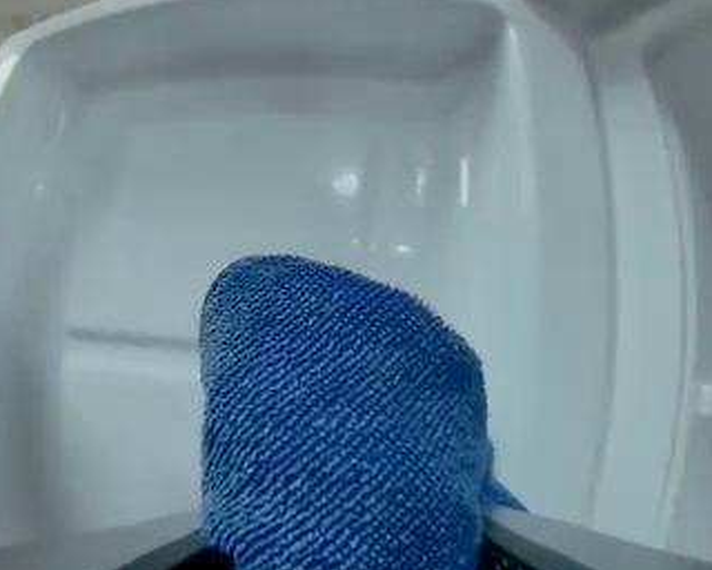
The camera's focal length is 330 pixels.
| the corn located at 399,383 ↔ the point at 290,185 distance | corn not found |
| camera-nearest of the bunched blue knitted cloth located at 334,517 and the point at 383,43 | the bunched blue knitted cloth located at 334,517 |
